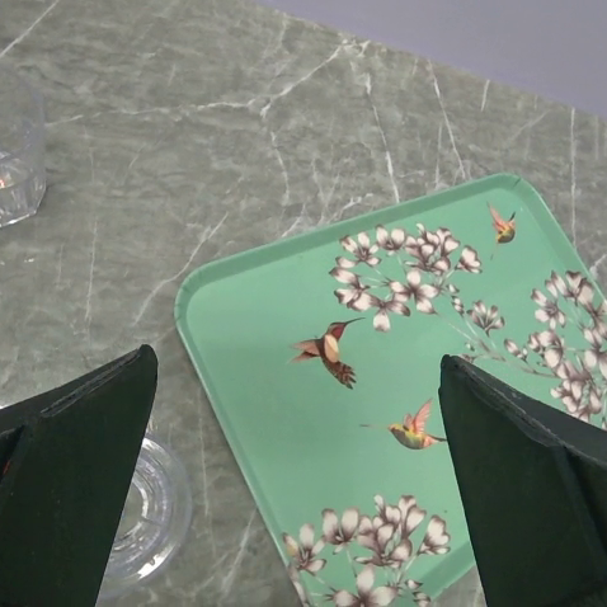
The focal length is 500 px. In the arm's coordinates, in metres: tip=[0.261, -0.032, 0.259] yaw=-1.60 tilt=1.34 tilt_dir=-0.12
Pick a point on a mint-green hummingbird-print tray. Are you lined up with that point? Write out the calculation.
Mint-green hummingbird-print tray: at (319, 333)
Where the gripper would land if it went straight down: (187, 463)
Offset right in the picture ≈ 0.098 m
Offset up in the picture ≈ 0.114 m
Picture right, in the arm's axes = (cos(yaw), sin(yaw)) = (cos(-1.60), sin(-1.60)) = (-0.029, -1.000)
Picture up, in the arm's axes = (-sin(yaw), cos(yaw)) = (1.000, -0.029)
Move = offset right × picture right + offset up × picture up = 0.098 × (-0.029, -1.000) + 0.114 × (1.000, -0.029) = (0.111, -0.101) m
Target = tip + move = (0.261, -0.032) + (0.111, -0.101) = (0.372, -0.133) m
Length of the move = √(0.111² + (-0.101)²) = 0.150 m
Lined up (within 0.02 m)? 0.150 ≥ 0.02, so no
